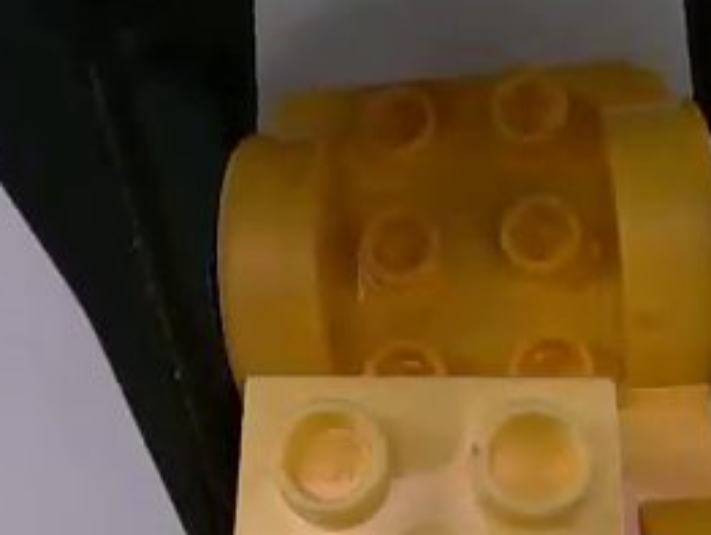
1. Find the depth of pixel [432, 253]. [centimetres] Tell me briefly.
Pixel [432, 253] appears at a camera distance of 11.4 cm.
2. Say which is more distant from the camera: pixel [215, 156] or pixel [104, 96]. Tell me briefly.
Comparing how far pixel [215, 156] and pixel [104, 96] are from the camera, the farther is pixel [215, 156].
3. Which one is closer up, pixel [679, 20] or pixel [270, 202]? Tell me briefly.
Comparing how far pixel [679, 20] and pixel [270, 202] are from the camera, the nearer is pixel [270, 202].
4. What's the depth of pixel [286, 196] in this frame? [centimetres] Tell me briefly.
Pixel [286, 196] is at a depth of 11.3 cm.
